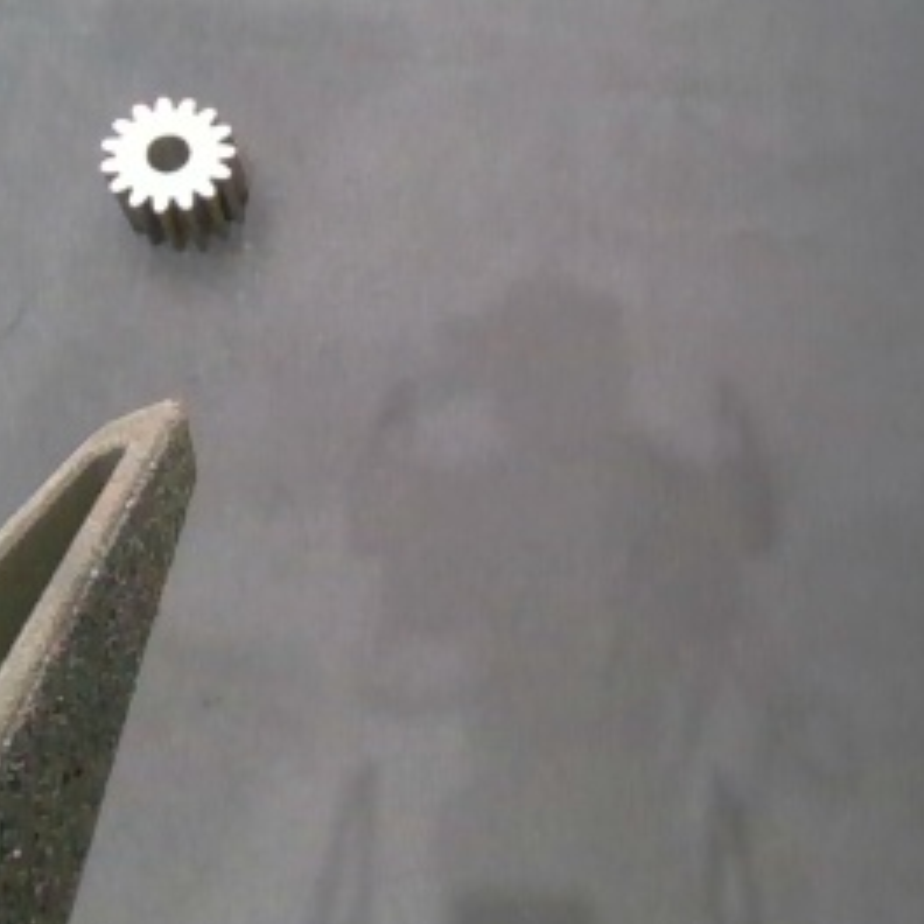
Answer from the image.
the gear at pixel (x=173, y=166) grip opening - 1.6 inches.
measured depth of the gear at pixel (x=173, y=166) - 14.7 inches.
